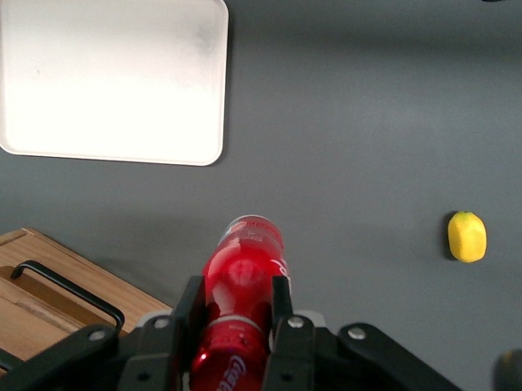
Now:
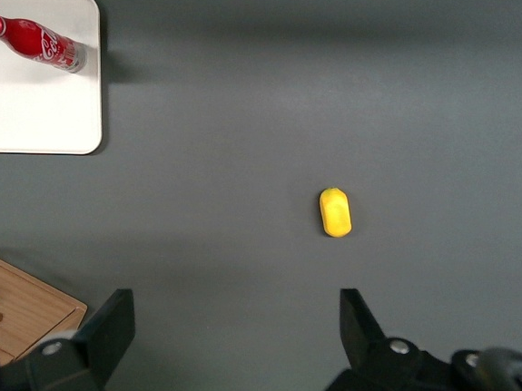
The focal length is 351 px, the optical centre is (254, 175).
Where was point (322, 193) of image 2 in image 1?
[455, 217]
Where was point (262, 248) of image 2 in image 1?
[382, 269]
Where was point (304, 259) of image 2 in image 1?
[424, 281]
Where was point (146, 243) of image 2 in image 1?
hidden
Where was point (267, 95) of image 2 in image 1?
[401, 111]
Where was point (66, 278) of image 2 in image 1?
[174, 291]
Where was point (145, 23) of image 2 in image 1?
[276, 28]
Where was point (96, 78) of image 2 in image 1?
[220, 87]
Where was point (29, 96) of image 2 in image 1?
[145, 102]
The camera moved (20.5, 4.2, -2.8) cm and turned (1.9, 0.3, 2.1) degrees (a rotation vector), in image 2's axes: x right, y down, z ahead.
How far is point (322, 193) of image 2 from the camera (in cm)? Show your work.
In image 1: (455, 217)
Lens distortion: small
Without the rotation = (455, 217) rotated by (-1.9, -0.3, -2.1) degrees = (455, 221)
Disparity in x = 455 - 322 = 133 px
Pixels from centre = 455 - 254 = 201 px
Depth = (focal length · move right - pixels from centre · move ahead) / disparity = (351 · 20.5 - 201 · (-2.8)) / 133 = (7195.5 - (-562.8)) / 133 = 7758.3 / 133 = 58.3 cm
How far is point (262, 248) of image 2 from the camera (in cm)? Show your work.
In image 1: (382, 269)
Lens distortion: small
Without the rotation = (382, 269) rotated by (-1.9, -0.3, -2.1) degrees = (385, 277)
Disparity in x = 385 - 262 = 123 px
Pixels from centre = 385 - 254 = 131 px
Depth = (focal length · move right - pixels from centre · move ahead) / disparity = (351 · 20.5 - 131 · (-2.8)) / 123 = (7195.5 - (-366.8)) / 123 = 7562.3 / 123 = 61.5 cm
